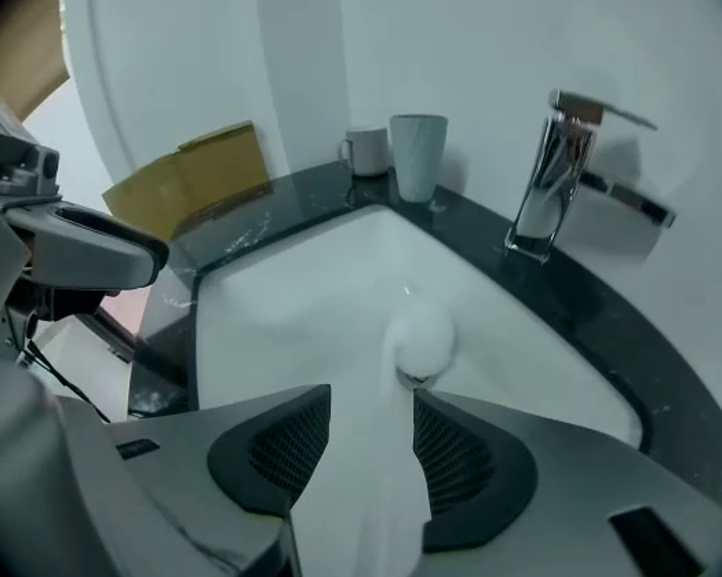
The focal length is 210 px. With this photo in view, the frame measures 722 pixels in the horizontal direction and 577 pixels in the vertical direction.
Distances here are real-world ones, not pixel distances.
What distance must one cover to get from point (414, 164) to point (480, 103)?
0.146 metres

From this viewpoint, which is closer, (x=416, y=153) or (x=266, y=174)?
(x=416, y=153)

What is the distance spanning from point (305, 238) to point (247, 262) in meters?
0.090

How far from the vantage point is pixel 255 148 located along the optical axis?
69.2cm

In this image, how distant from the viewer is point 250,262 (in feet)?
0.885

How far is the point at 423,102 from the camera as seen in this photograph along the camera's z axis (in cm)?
30.7

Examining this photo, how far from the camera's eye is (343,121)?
0.509 m

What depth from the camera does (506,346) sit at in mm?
193

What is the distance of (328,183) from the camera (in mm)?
392

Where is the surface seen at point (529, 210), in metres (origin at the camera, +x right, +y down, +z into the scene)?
(0.204, -0.095, 0.198)

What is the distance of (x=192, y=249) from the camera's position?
0.275 metres

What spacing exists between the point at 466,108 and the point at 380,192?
0.208 m

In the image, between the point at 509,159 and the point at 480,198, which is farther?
the point at 480,198

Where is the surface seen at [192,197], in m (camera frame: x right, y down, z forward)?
(-0.671, -0.350, 0.662)

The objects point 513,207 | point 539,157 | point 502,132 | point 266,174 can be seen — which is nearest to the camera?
point 539,157

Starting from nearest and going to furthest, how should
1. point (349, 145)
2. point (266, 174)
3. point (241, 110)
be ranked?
1. point (349, 145)
2. point (241, 110)
3. point (266, 174)

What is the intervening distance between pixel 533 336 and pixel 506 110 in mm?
302

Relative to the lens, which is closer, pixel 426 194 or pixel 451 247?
pixel 451 247

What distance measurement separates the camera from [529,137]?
0.189 metres

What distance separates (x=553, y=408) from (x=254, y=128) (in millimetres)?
1087

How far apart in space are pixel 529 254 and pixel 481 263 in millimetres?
80

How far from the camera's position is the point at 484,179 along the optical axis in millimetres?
292

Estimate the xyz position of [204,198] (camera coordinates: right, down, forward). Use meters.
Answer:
(-0.635, -0.353, 0.697)
